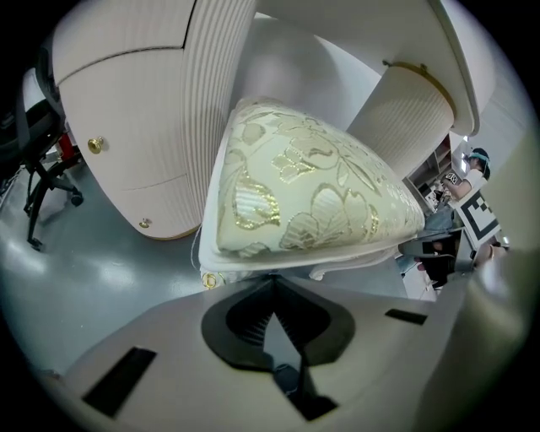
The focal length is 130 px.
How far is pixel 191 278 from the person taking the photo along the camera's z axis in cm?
33.0

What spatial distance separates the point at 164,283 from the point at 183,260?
0.10 m

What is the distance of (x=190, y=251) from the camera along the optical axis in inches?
14.50

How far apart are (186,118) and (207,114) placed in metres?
0.04

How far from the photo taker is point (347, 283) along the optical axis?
0.48 metres

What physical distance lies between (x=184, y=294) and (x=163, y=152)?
37.5cm

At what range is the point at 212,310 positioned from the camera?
57mm

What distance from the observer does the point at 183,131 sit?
15.2 centimetres

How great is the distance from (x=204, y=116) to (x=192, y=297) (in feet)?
0.82

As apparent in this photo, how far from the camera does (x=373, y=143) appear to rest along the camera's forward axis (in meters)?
0.28

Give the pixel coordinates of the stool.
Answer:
(312, 195)

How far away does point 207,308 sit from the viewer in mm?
58

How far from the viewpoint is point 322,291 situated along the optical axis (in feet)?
0.25

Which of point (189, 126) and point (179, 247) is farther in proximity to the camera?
point (179, 247)

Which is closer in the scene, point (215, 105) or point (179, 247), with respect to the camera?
point (215, 105)

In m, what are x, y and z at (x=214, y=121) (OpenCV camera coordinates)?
(-0.108, -0.181, 0.200)

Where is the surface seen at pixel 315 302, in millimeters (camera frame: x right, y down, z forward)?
(27, 52, 64)

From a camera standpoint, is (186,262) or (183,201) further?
(186,262)
